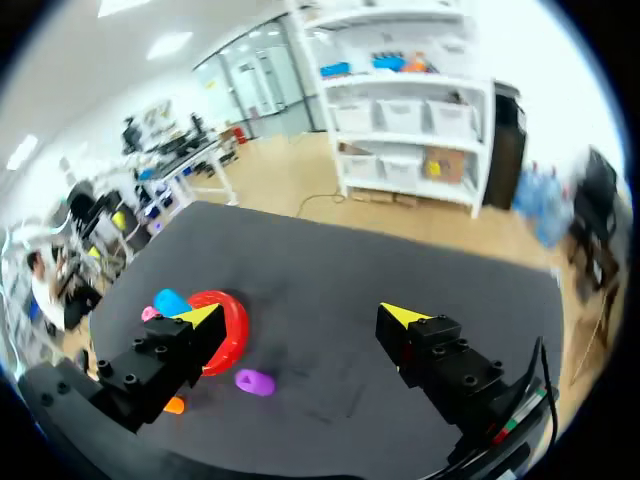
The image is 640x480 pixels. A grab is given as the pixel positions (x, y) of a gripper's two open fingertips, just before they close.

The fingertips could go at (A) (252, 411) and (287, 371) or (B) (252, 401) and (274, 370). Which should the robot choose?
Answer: B

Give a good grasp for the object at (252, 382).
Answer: [[252, 400], [263, 366]]

